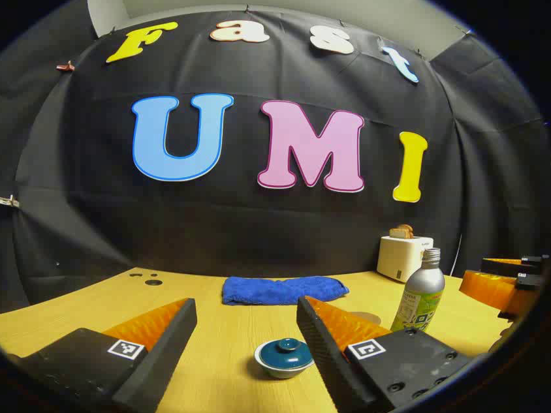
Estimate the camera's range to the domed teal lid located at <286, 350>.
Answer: 19 centimetres
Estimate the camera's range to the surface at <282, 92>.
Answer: 62 centimetres
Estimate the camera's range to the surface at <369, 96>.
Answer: 70 centimetres
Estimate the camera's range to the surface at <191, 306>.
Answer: 12 centimetres
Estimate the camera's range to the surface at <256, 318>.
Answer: 38 centimetres
